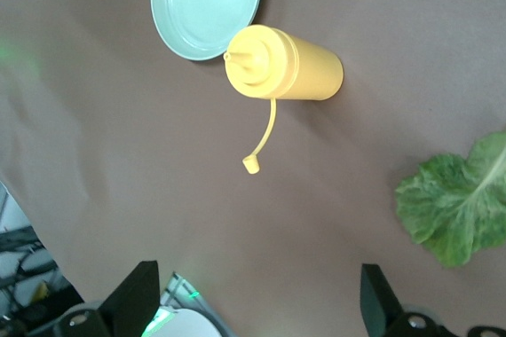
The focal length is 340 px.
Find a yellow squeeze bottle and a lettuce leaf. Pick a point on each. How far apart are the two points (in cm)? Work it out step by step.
Yellow squeeze bottle: at (272, 65), depth: about 28.6 cm
Lettuce leaf: at (454, 210), depth: about 36.7 cm
Difference in the image plane: about 23.6 cm
Depth difference = 36.7 - 28.6 = 8.1 cm
Total distance = sqrt(difference in the image plane^2 + depth difference^2) = sqrt(23.6^2 + 8.1^2) = 25.0 cm
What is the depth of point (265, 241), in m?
0.505
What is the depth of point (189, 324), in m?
0.547
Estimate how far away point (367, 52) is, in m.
0.409
